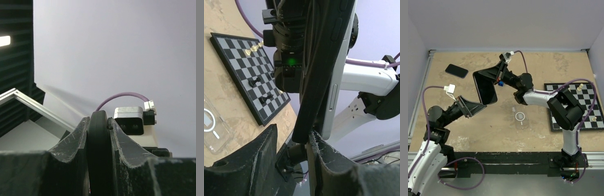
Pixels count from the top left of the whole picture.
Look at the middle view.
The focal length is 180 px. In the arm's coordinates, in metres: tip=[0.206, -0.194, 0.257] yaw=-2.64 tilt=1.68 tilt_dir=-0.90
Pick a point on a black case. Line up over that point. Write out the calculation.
Black case: pixel (316, 73)
Where the gripper would land: (291, 128)
Gap right in the picture ≈ -0.040 m (measured in the arm's xy plane; from this camera angle, the point appears right of the landing spot)
Gap up in the picture ≈ -0.012 m (measured in the arm's xy plane; from this camera angle, the point appears above the landing spot)
Picture right, in the arm's axes = (cos(yaw), sin(yaw)) = (cos(-2.64), sin(-2.64)) = (-0.877, -0.481)
Picture up, in the arm's axes = (-sin(yaw), cos(yaw)) = (0.481, -0.877)
Move = gap right × picture right + gap up × picture up = -0.040 × (-0.877, -0.481) + (-0.012) × (0.481, -0.877) = (0.029, 0.030) m
Target = tip + move = (0.206, -0.194) + (0.029, 0.030) = (0.235, -0.164) m
Length of the move = √(0.029² + 0.030²) = 0.042 m
Lined up already (within 0.02 m)? 0.042 ≥ 0.02, so no
